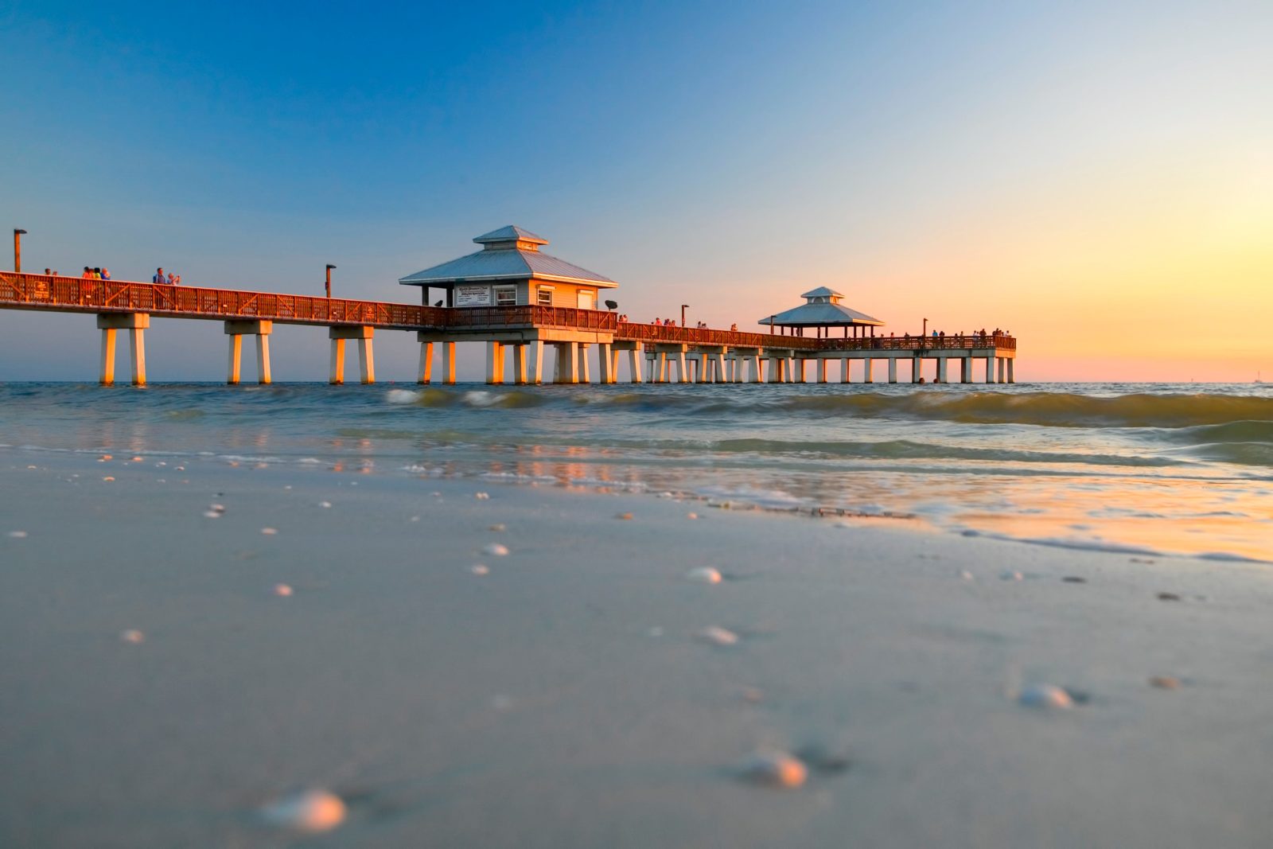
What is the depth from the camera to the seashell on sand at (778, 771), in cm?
137.5
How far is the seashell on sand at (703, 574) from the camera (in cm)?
276.4
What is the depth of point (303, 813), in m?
1.24
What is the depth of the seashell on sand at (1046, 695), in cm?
167.8
